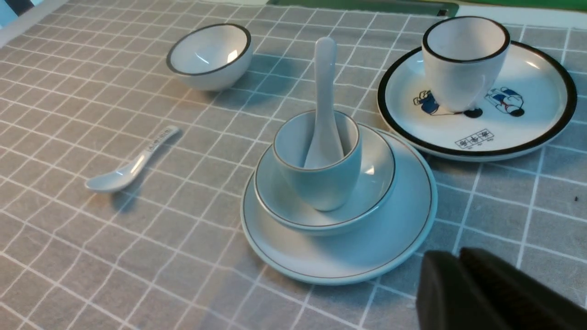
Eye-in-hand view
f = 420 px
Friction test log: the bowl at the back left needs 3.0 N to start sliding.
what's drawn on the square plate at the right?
plate is round, has vehicle drawings

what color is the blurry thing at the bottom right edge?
It's black.

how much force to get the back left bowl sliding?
3.0 N

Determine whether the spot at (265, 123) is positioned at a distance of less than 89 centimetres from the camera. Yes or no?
yes

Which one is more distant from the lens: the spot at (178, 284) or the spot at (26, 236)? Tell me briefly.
The spot at (26, 236) sits farther back.

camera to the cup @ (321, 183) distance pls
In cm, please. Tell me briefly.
Depth: 32.9 centimetres.

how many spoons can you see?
There are two spoons.

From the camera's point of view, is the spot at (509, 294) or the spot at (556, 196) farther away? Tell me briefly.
The spot at (556, 196) is more distant.

